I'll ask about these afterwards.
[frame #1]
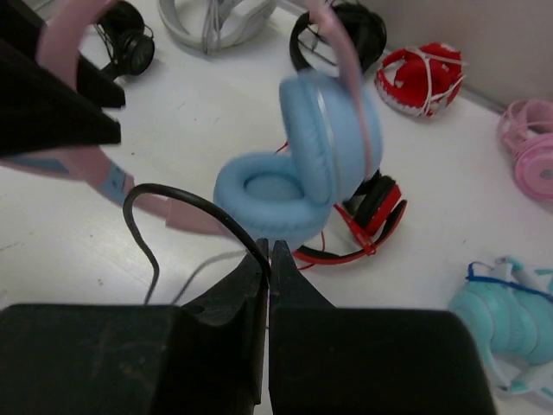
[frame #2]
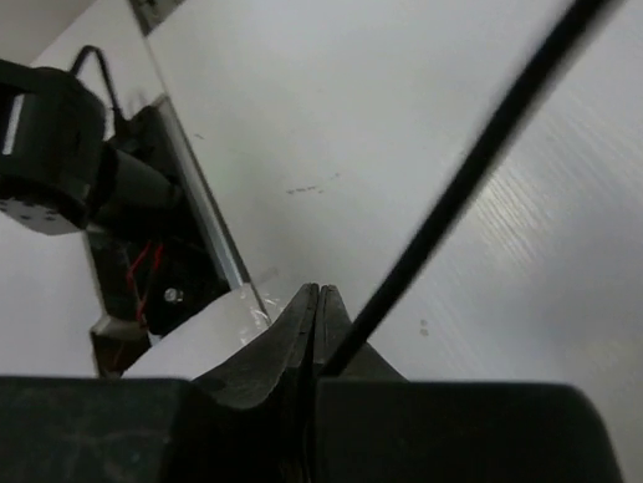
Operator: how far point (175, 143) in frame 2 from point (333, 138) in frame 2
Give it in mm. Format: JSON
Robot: {"value_mm": 150}
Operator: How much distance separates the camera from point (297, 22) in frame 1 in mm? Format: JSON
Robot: {"value_mm": 618}
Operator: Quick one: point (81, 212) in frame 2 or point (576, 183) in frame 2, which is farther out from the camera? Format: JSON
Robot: {"value": "point (81, 212) in frame 2"}
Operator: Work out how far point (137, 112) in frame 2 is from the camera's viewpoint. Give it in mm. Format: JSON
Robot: {"value_mm": 431}
